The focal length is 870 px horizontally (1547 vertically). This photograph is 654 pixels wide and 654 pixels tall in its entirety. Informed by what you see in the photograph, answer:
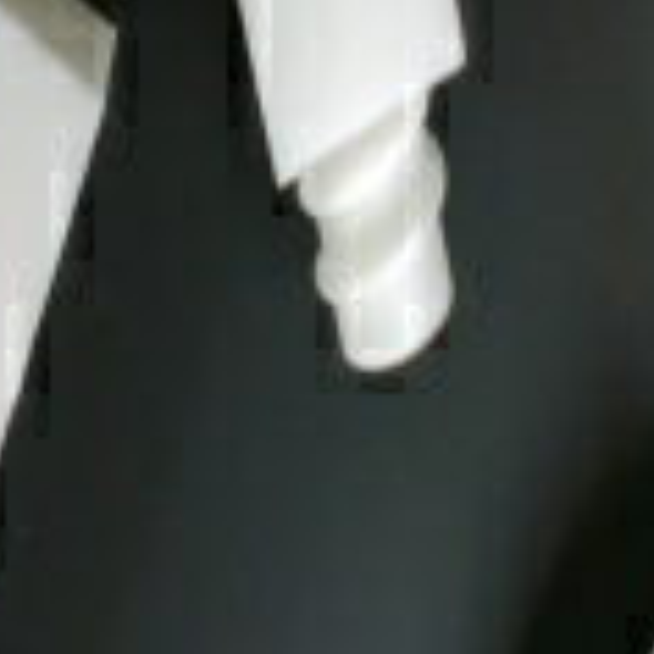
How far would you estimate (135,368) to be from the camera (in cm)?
16.4

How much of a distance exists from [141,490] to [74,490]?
13 millimetres

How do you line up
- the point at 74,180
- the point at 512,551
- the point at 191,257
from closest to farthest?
the point at 74,180 < the point at 191,257 < the point at 512,551

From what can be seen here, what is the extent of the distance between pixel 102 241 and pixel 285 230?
0.03 metres

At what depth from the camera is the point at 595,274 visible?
0.17m

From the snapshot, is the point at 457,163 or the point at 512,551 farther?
the point at 512,551

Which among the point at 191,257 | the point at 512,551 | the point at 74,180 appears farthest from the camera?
the point at 512,551

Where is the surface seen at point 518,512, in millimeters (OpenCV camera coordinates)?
(39, 21, 184)

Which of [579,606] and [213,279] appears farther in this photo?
[579,606]

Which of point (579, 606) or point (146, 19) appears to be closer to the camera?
point (146, 19)

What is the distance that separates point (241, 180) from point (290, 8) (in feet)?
0.12

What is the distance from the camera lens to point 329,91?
129 mm

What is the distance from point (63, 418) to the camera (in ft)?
0.54

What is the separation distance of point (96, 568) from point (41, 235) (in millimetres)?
51

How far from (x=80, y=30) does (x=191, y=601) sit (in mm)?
71

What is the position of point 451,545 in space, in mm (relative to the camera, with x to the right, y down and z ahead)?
(25, 25, 183)

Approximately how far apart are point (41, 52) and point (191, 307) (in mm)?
44

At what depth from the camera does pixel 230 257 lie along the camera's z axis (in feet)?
0.53

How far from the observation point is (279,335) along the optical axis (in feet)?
0.55

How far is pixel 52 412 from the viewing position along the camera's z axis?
0.16 m

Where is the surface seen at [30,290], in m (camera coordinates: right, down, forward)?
(-0.047, -0.003, 0.136)

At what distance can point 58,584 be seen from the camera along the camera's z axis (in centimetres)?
17.1

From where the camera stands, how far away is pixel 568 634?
192mm
